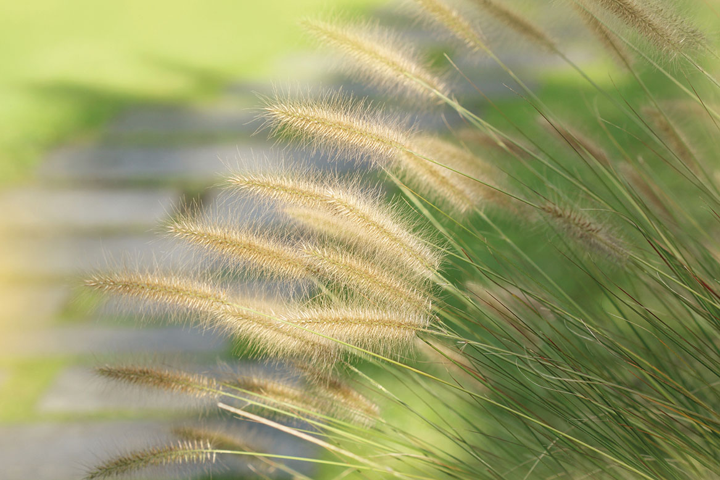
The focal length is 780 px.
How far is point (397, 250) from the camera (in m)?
1.293
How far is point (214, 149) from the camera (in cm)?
239.6
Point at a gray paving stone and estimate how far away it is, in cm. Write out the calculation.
Location: (163, 163)
Edges: (40, 168), (343, 165)
Size in pixels = sqrt((343 - 40)^2 + (168 - 165)^2) = 303 px
True size ≈ 90.0 cm
Distance from the camera = focal length * true size / size in pixels = 780 * 90.0 / 303 = 231.7 cm
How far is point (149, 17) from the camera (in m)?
2.780
